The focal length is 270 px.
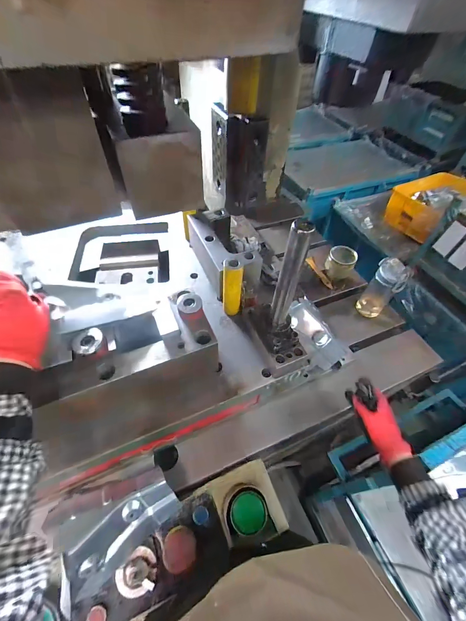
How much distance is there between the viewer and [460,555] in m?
0.315

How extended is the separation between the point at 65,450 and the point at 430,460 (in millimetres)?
761

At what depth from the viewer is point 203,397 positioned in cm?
56.2

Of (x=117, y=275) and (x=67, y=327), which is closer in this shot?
(x=67, y=327)

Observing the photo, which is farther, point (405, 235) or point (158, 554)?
point (405, 235)

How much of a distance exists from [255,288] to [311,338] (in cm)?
19.2

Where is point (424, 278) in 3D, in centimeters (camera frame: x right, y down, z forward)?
(108.6, -18.2, 153.3)

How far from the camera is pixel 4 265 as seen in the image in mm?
679

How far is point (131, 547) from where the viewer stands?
1.598 ft

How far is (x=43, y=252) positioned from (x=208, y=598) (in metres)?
0.808

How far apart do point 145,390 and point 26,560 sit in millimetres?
312

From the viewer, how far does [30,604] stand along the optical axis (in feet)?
0.642

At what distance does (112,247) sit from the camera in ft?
2.684

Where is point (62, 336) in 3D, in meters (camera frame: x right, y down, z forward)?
(-0.254, 0.039, 0.401)

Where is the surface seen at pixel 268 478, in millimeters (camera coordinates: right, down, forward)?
(72, 342, 547)

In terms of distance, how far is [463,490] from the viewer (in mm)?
852

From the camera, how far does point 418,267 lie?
1542 mm

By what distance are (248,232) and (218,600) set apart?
3.036 feet

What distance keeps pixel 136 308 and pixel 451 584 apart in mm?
542

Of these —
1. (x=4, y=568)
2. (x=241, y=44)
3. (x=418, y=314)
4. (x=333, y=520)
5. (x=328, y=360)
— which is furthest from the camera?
(x=418, y=314)

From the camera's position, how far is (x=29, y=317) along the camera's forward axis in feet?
1.113

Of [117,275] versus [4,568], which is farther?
[117,275]

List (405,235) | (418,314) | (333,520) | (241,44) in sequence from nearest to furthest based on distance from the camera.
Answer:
1. (241,44)
2. (333,520)
3. (418,314)
4. (405,235)
